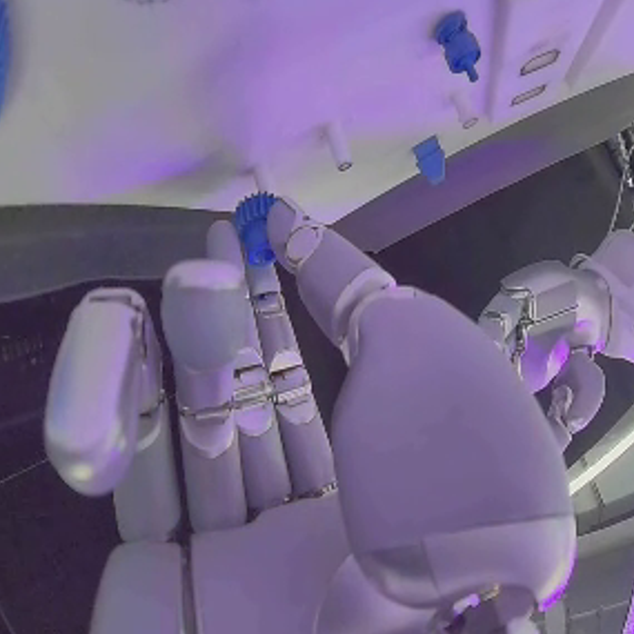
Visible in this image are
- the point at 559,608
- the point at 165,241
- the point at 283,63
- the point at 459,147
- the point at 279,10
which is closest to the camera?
the point at 279,10

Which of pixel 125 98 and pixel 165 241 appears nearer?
pixel 125 98

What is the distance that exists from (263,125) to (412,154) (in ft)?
0.509

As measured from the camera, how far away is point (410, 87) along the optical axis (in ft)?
0.459

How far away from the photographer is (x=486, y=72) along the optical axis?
13.7cm

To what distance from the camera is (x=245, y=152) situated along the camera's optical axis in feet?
0.478

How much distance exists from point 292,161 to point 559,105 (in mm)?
266

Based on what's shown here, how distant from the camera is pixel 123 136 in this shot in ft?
0.317

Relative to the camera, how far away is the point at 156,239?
0.187m

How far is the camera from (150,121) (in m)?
0.097

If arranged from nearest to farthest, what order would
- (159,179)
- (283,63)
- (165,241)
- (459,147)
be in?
1. (283,63)
2. (159,179)
3. (165,241)
4. (459,147)

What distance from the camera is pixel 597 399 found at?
172 millimetres

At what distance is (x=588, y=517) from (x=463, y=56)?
3907 mm

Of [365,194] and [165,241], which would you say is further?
[365,194]

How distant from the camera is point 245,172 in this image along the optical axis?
164 millimetres

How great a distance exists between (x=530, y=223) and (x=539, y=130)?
536mm

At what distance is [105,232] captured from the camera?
0.150 meters

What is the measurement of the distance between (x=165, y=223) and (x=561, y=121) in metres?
0.408

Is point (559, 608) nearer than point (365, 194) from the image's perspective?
No

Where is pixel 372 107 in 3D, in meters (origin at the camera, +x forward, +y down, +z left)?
(0.149, -0.093, -0.029)

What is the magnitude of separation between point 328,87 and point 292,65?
25 mm

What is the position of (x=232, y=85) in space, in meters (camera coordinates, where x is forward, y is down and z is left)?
(0.100, -0.070, 0.033)

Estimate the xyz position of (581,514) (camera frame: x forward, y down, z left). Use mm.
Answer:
(2136, 1725, -2782)
